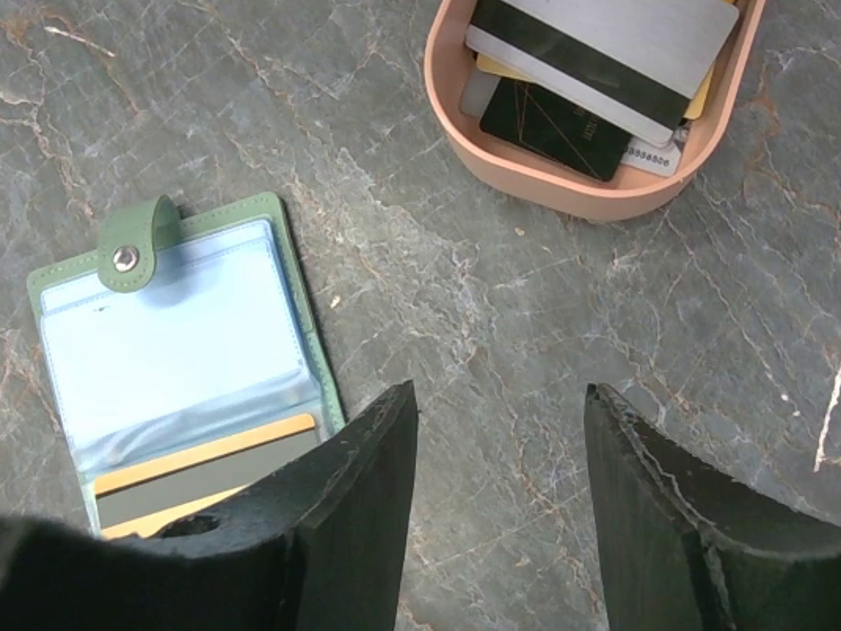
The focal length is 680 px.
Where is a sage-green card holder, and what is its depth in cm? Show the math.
Pixel: (184, 353)
Opposite edges: (54, 386), (310, 311)
Size in pixels = √((310 - 54)² + (386 - 311)²) = 267 px
True size ≈ 9.9 cm
Depth = focal length × true size / size in pixels = 680 × 9.9 / 267 = 25.2 cm
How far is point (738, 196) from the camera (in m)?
0.26
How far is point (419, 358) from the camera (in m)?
0.25
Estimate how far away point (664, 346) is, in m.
0.25
